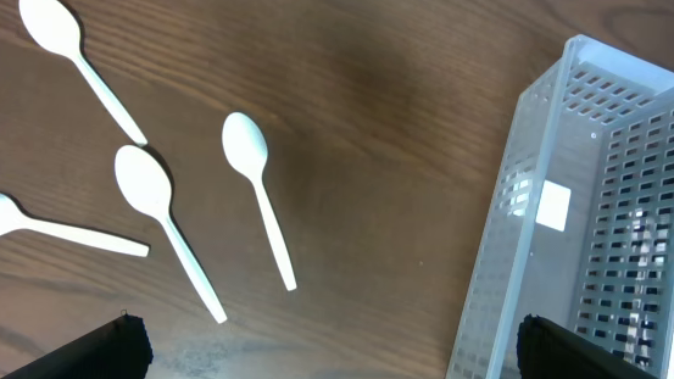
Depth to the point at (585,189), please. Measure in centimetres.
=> 41
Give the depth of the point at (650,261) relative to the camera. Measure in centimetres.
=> 32
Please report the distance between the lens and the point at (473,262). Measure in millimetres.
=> 375
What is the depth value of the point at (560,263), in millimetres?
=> 385
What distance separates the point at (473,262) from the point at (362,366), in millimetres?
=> 140
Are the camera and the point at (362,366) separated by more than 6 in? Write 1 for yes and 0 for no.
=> 1
